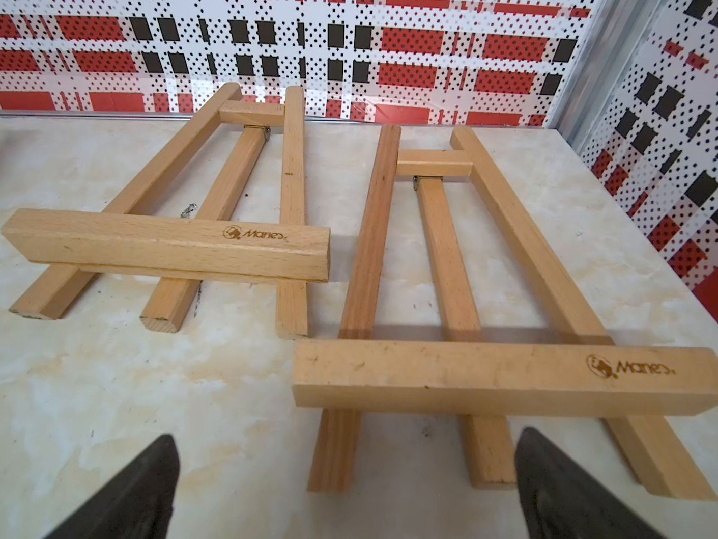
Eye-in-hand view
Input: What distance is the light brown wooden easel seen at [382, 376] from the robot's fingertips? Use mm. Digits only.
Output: 56
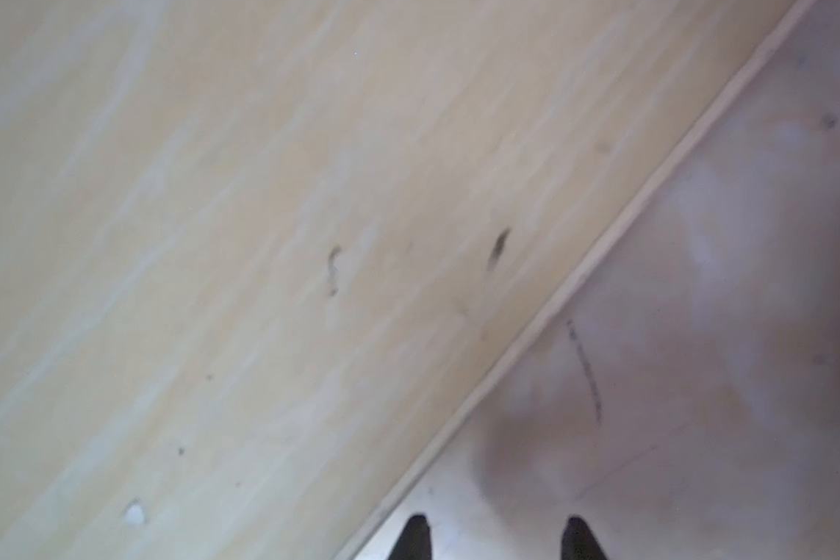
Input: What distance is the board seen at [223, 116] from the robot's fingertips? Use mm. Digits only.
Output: 96
